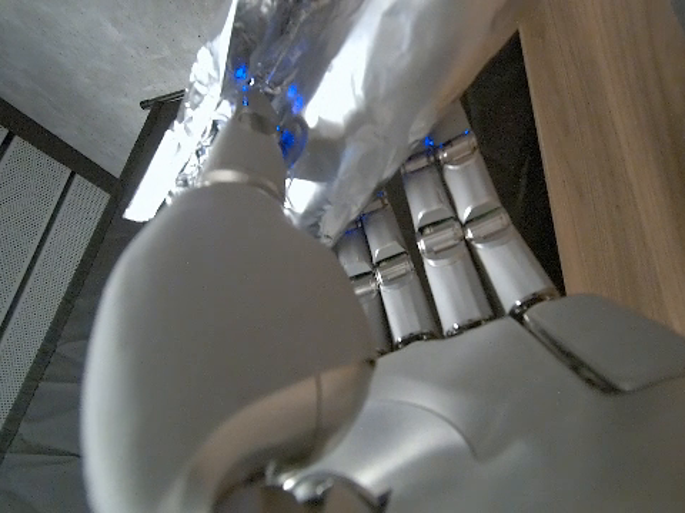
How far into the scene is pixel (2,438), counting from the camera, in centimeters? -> Roughly 54cm.
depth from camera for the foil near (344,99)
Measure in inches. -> Roughly 4in.
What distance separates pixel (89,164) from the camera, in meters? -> Roughly 1.35m.
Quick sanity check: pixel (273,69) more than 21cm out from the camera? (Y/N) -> N.
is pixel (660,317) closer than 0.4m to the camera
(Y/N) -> Y.
